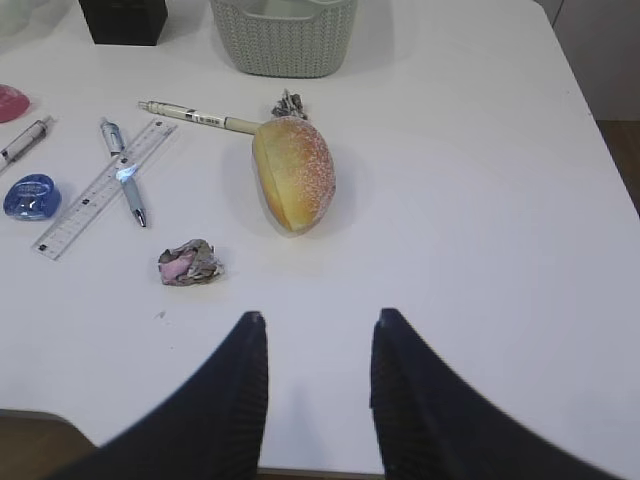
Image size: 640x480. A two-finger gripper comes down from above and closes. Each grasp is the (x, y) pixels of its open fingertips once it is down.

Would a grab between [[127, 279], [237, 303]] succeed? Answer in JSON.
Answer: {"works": false, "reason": "slips"}

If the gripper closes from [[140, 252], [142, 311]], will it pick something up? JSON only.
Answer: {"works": false, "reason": "misses"}

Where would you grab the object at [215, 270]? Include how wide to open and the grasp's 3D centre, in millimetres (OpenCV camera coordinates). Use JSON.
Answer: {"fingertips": [[137, 259], [245, 279]], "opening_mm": 87, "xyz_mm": [-100, 38, 378]}

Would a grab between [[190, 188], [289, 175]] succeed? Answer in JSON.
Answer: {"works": false, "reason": "finger_hits_object"}

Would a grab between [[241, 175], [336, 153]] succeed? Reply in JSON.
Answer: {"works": true}

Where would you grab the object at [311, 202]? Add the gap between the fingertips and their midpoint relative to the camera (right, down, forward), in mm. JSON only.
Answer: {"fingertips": [[245, 181], [340, 164]], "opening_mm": 80, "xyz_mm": [-23, -40, 404]}

